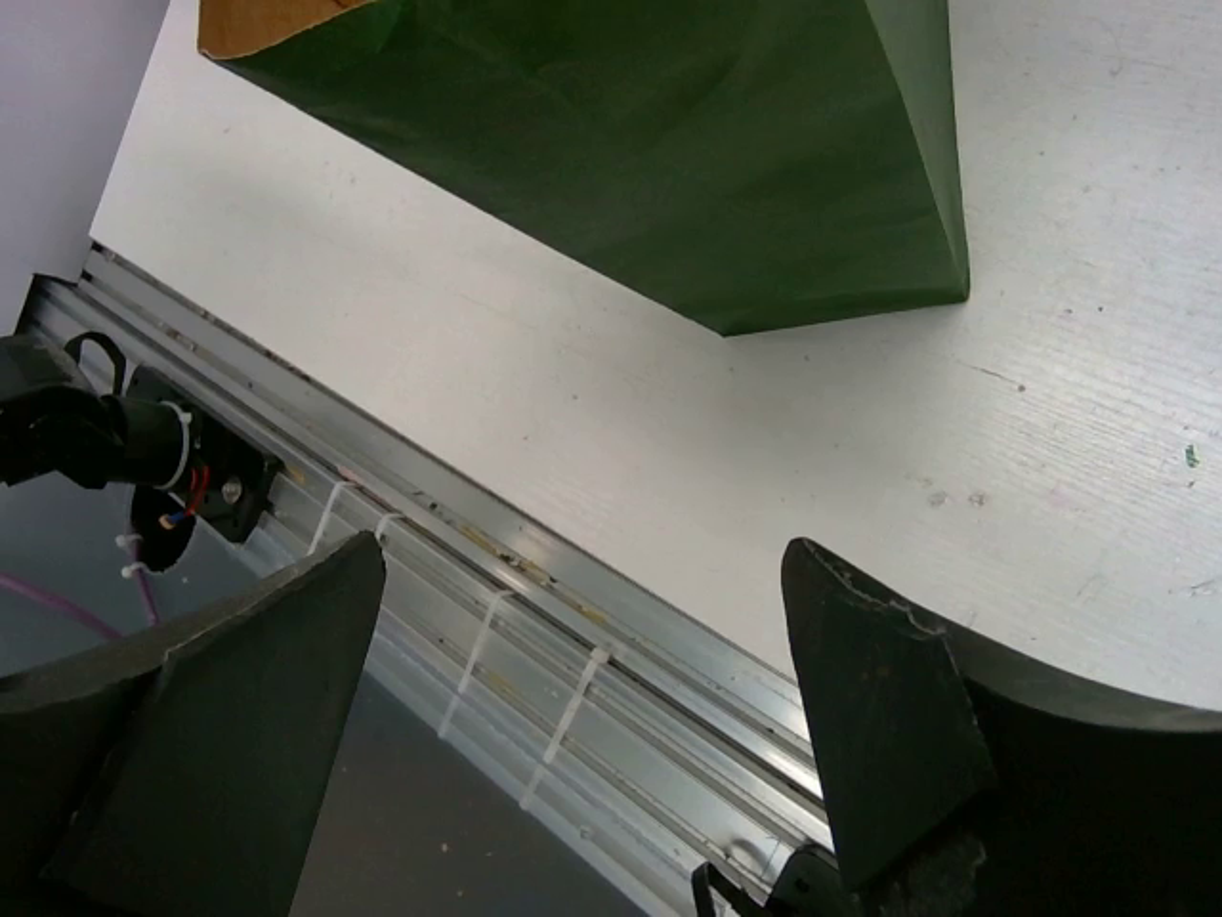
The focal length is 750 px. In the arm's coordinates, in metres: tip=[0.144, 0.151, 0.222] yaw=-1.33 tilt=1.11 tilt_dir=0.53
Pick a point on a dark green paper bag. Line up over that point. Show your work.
Dark green paper bag: at (739, 157)
Spot straight below the gripper: (833, 569)
Gap right in the image ≈ 0.021 m (measured in the arm's xy plane; from this camera angle, the point appears left of the landing spot)
Gap up in the image ≈ 0.099 m
Image right, in the arm's axes = (cos(yaw), sin(yaw)) = (cos(-1.33), sin(-1.33)) = (0.238, -0.971)
Image up, in the arm's axes = (-sin(yaw), cos(yaw)) = (0.971, 0.238)
Move = gap right × image right + gap up × image up = 0.021 × (0.238, -0.971) + 0.099 × (0.971, 0.238) = (0.101, 0.003) m
New position = tip + move = (0.144, 0.151) + (0.101, 0.003) = (0.245, 0.154) m
Distance to move = √(0.101² + 0.003²) = 0.101 m
Lined up already (within 0.02 m)? 0.101 ≥ 0.02, so no
